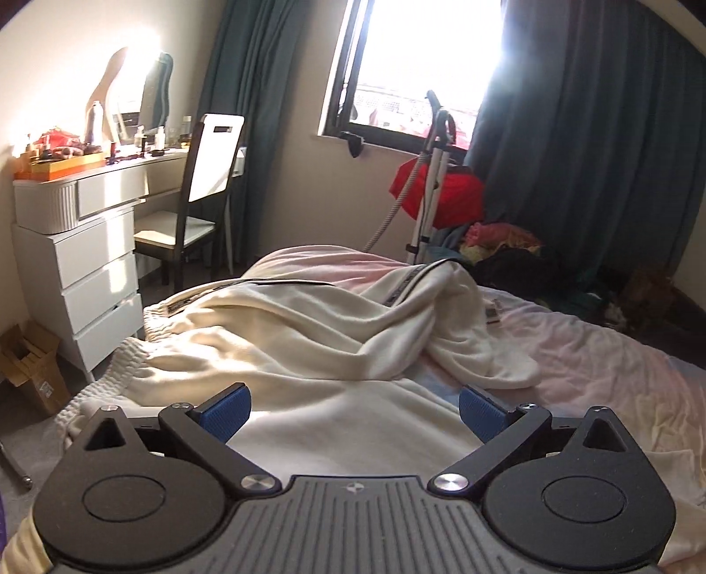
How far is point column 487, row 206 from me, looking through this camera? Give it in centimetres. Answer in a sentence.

Relative to the camera, point column 487, row 206 sits at a depth of 149.3 cm.

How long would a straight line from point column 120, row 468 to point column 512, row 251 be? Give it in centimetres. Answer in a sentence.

The distance from point column 120, row 468 to point column 512, row 251 is 134.4 cm.

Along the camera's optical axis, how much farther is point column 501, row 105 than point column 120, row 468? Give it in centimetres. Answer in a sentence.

The offset in depth of point column 501, row 105 relative to point column 120, row 468 is 124.0 cm.

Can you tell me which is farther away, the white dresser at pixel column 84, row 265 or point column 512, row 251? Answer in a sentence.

Of the white dresser at pixel column 84, row 265 and point column 512, row 251, the camera is farther from point column 512, row 251.

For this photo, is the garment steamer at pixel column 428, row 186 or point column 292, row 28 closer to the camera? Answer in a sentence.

Comparing the garment steamer at pixel column 428, row 186 with point column 292, row 28, the nearer to the camera is the garment steamer at pixel column 428, row 186.

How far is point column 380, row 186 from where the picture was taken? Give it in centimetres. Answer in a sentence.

From the lens, point column 380, row 186 is about 169.4 cm away.

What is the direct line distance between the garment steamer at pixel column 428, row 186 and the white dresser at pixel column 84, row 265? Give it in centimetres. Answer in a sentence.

Taking depth into account, the garment steamer at pixel column 428, row 186 and the white dresser at pixel column 84, row 265 are 121.4 cm apart.

